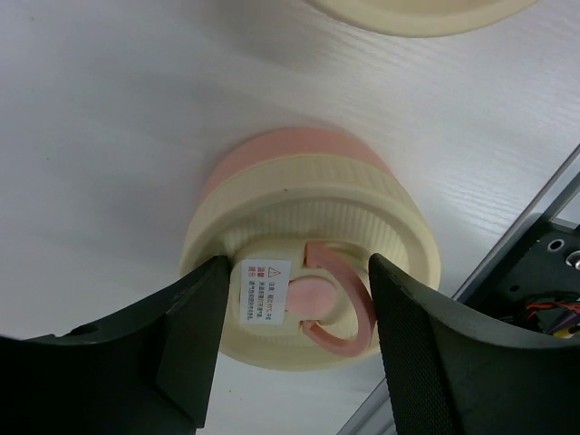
Operator: Find the depth of the spot at pixel (312, 363). I need it in mm. Answer in JSON.
Robot: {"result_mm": 175}
Operator: Identify whichever of the spot at pixel (441, 336) and the spot at pixel (281, 71) lies farther from the camera. Answer in JSON.
Robot: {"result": "spot at pixel (281, 71)"}
Operator: How far are the spot at pixel (298, 120) and the spot at pixel (281, 71) from each other (mm)? Answer in JSON.
Robot: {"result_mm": 24}
